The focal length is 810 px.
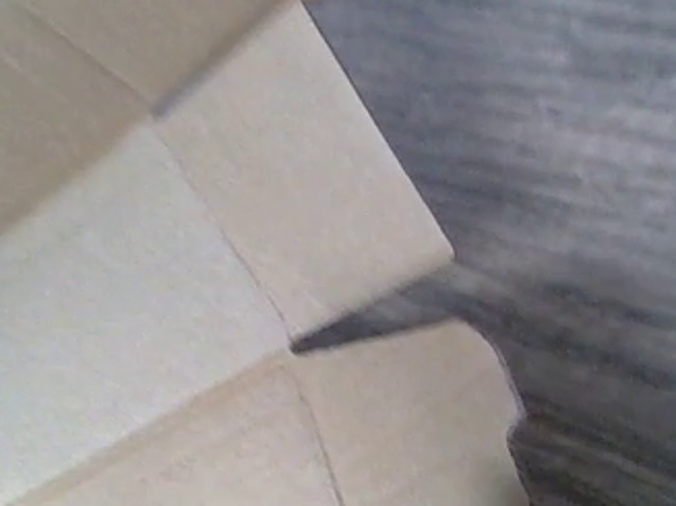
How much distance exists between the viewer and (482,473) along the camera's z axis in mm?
138

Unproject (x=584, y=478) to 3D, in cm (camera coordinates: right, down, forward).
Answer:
(4.3, 3.9, 13.4)

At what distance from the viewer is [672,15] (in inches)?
6.06

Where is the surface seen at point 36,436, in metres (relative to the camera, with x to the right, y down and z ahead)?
(-0.066, 0.041, 0.181)

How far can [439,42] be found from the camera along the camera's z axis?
0.594 ft

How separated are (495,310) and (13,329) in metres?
0.10

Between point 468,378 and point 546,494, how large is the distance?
0.03 m

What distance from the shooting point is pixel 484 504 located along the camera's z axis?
136 mm

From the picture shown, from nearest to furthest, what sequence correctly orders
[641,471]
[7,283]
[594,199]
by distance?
[641,471] → [594,199] → [7,283]

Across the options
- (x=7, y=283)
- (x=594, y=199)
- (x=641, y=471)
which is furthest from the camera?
(x=7, y=283)

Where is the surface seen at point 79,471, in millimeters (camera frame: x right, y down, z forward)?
(-56, 48, 177)

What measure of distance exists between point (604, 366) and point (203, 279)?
0.08 meters

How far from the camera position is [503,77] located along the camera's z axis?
0.557 feet

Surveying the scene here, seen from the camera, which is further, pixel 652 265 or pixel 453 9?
pixel 453 9

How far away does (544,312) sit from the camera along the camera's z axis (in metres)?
0.15

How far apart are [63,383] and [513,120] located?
11.1 cm

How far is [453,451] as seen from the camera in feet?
0.45

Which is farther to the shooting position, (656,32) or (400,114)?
(400,114)

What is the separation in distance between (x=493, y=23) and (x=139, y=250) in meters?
0.09

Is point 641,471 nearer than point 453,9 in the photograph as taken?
Yes

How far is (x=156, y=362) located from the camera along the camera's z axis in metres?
0.17

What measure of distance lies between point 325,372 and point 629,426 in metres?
0.06

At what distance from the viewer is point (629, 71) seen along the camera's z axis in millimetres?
155
